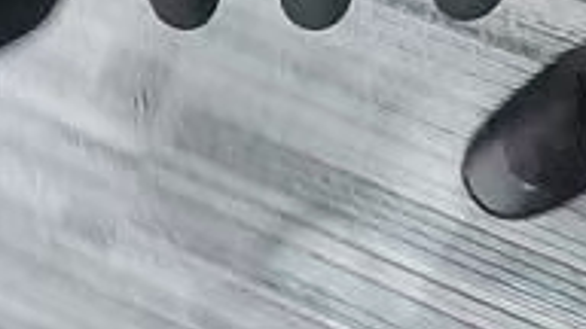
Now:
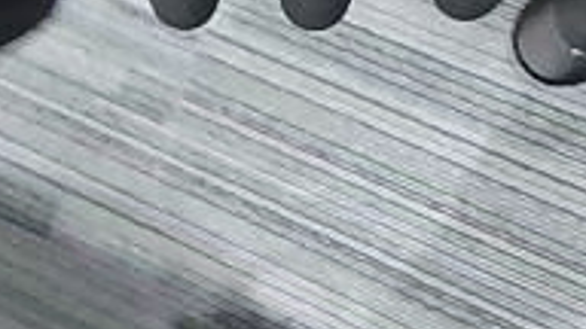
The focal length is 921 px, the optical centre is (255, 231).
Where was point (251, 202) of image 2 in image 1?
out of view
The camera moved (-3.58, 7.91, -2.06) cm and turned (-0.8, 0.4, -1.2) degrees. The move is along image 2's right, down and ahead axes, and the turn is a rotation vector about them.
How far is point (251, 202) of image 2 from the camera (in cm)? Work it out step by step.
In image 1: out of view, so can't triangulate
Depth ≈ 61.9 cm
